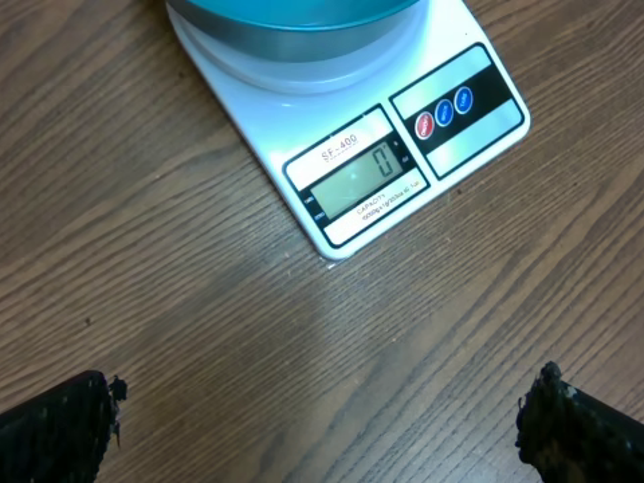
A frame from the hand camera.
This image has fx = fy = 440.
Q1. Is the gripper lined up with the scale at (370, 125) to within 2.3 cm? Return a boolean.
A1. false

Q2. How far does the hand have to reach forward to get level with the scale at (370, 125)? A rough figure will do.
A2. approximately 7 in

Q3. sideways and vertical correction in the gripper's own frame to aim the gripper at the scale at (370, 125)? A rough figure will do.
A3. 1 in right and 1 in up

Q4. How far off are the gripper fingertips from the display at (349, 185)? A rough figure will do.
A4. approximately 6 in

